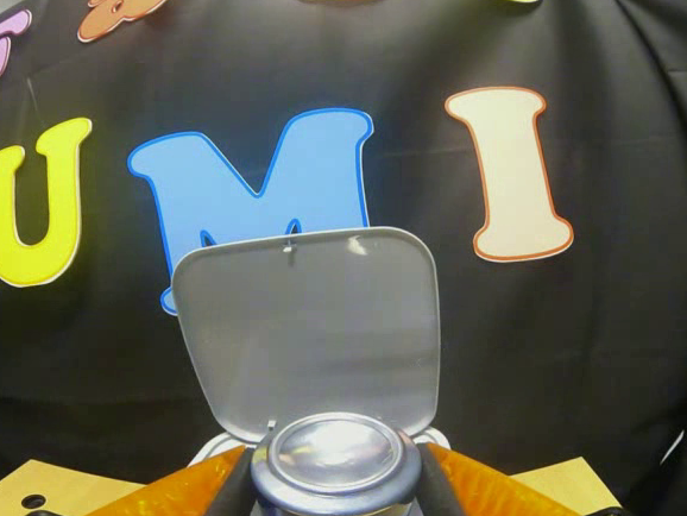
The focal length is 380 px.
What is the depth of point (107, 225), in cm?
49.2
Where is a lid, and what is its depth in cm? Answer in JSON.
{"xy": [304, 307], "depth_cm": 26.7}
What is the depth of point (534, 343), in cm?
55.6
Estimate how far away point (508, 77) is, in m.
0.478
